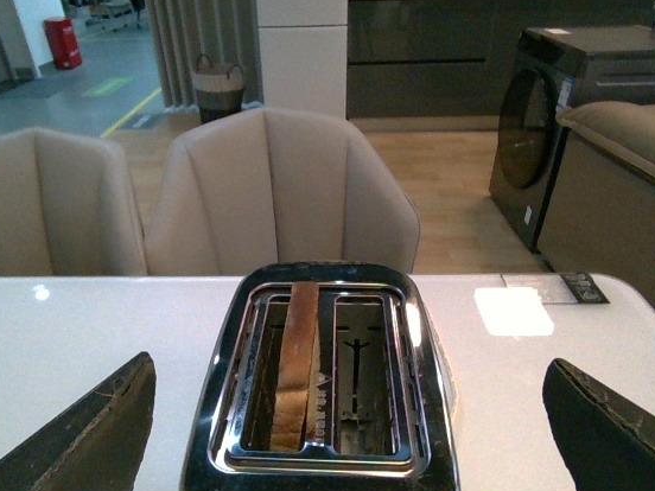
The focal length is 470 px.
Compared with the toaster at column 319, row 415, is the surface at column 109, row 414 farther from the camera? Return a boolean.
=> false
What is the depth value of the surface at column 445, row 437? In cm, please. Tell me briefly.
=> The z-distance from the camera to the surface at column 445, row 437 is 25.8 centimeters.
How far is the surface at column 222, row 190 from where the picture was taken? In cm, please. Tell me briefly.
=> The camera is separated from the surface at column 222, row 190 by 85.8 centimeters.
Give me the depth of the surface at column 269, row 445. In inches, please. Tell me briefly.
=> The surface at column 269, row 445 sits 11.1 inches from the camera.
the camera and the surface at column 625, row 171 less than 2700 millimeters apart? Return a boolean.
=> true
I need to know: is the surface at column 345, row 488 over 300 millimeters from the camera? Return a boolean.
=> false
